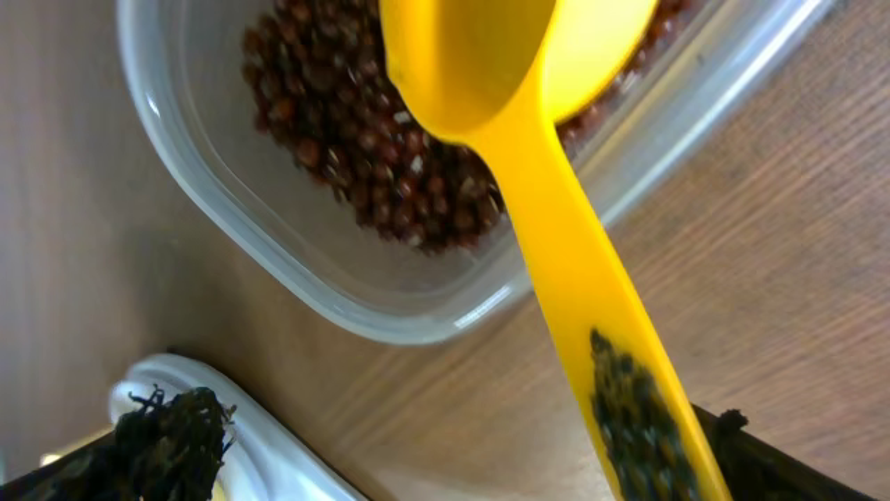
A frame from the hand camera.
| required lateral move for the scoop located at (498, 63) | right |
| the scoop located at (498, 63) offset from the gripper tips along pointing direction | 4.1 cm |
